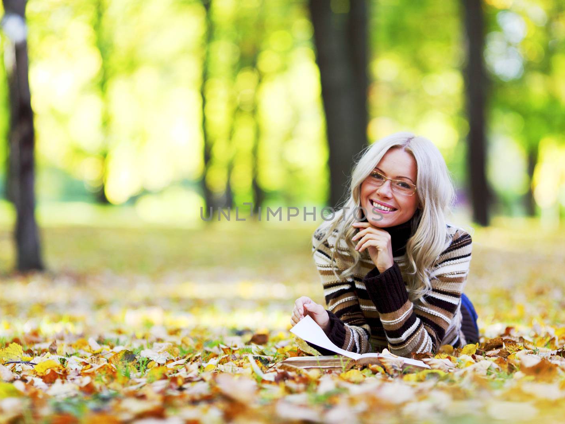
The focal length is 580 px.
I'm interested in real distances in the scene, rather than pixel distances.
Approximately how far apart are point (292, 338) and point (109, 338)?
4.19 ft

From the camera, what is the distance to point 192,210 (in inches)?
1425

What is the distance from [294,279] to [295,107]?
18.9 m

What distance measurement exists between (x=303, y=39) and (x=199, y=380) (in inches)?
763

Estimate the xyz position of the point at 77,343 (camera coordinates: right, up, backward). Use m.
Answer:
(-1.32, -0.84, -3.77)

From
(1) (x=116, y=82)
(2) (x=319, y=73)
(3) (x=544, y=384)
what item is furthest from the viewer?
(1) (x=116, y=82)

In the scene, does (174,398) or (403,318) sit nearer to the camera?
(174,398)

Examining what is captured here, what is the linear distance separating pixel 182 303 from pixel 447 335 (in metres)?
3.95

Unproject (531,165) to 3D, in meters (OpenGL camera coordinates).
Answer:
(9.83, 1.84, -22.95)

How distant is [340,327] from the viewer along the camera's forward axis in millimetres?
2996

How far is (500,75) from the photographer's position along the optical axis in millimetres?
17850

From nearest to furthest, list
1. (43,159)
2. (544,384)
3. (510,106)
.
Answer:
1. (544,384)
2. (510,106)
3. (43,159)

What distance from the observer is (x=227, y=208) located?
20.4m

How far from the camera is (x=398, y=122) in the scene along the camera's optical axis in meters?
21.8

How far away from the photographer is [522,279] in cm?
738

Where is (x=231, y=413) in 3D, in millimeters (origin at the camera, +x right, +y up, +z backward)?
(-167, -661, -1915)

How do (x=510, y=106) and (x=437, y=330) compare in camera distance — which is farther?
(x=510, y=106)

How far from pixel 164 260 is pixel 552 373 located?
9432 millimetres

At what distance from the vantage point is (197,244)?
1336 centimetres

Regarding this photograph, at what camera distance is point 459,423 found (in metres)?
1.79

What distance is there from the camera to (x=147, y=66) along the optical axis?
2367cm

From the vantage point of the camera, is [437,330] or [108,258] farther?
[108,258]

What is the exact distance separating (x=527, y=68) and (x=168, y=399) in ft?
59.6
